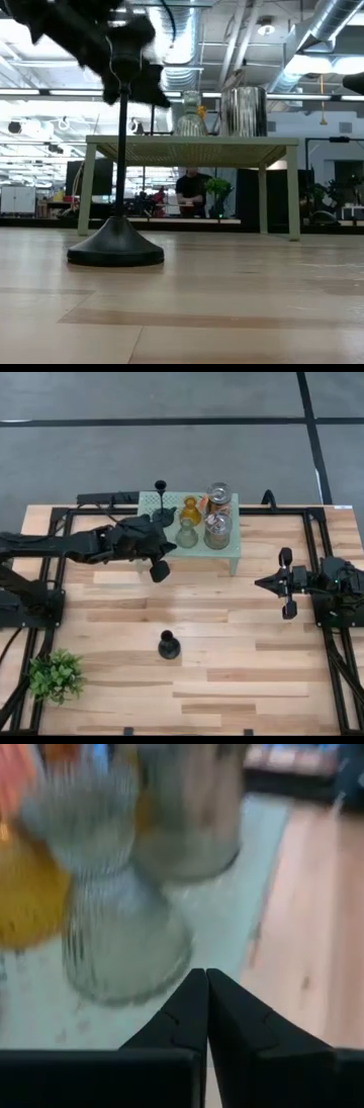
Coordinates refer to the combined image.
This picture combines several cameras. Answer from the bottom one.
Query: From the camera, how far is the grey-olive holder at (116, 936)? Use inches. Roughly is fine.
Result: 5 inches
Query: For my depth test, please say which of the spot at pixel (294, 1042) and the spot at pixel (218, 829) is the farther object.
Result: the spot at pixel (218, 829)
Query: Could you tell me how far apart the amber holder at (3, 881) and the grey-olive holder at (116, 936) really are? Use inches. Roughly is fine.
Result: 3 inches
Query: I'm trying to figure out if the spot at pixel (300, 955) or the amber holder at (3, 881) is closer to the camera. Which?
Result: the amber holder at (3, 881)
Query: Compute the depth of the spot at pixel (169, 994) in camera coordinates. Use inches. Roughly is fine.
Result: 6 inches
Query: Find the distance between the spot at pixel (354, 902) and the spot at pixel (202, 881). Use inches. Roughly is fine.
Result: 10 inches
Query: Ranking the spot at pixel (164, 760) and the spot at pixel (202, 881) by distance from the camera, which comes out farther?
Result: the spot at pixel (202, 881)
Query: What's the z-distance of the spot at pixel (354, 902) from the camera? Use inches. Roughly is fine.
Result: 15 inches
